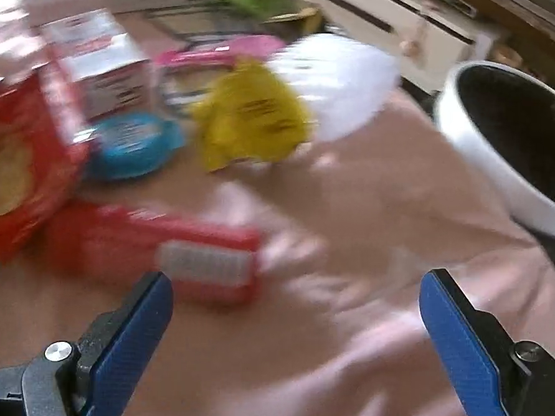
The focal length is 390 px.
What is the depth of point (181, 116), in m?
0.232
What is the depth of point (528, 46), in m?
0.992
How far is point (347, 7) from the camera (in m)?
1.177
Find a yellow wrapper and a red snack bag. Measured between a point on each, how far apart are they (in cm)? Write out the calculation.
Yellow wrapper: at (250, 116), depth ≈ 18.7 cm
Red snack bag: at (11, 166), depth ≈ 13.4 cm
Difference across the image ≈ 10.4 cm
Depth difference = 18.7 - 13.4 = 5.3 cm
Distance = √(difference across the image² + depth difference²) = √(10.4² + 5.3²) = 11.7 cm
